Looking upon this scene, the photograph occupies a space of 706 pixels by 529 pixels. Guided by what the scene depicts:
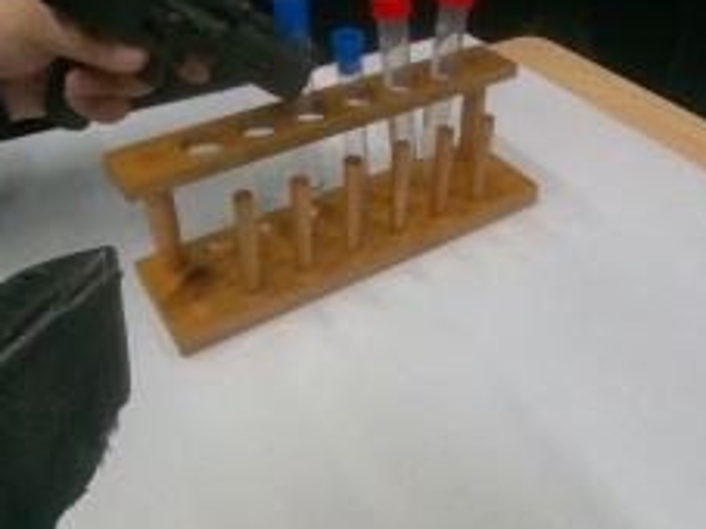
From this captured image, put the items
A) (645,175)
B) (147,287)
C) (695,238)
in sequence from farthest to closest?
1. (645,175)
2. (695,238)
3. (147,287)

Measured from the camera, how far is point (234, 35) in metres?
0.32

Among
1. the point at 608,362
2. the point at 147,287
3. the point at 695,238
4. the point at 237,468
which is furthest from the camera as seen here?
the point at 695,238

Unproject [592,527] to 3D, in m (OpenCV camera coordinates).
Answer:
(0.096, 0.105, 0.269)

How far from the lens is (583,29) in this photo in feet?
5.21

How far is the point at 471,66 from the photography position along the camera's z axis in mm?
397

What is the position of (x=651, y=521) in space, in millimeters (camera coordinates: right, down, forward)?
(120, 103, 270)

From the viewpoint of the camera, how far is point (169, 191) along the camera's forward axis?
0.33 m

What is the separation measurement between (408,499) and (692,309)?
0.631ft

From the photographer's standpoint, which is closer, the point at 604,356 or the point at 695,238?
the point at 604,356

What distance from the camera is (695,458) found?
29.1cm

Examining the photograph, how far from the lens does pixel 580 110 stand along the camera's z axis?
526mm

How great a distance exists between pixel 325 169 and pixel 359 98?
94 mm

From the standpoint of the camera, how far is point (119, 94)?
355mm

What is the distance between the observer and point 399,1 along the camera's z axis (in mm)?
349

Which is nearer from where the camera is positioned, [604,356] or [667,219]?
[604,356]

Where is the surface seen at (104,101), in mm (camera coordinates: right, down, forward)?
(-131, -86, 359)

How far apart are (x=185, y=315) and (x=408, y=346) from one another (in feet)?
0.37

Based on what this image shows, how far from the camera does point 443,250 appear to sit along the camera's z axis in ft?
1.31

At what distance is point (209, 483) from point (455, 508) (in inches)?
4.01

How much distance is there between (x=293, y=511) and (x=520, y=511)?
0.09 m

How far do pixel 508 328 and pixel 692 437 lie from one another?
0.10 m

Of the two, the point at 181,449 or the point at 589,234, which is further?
the point at 589,234
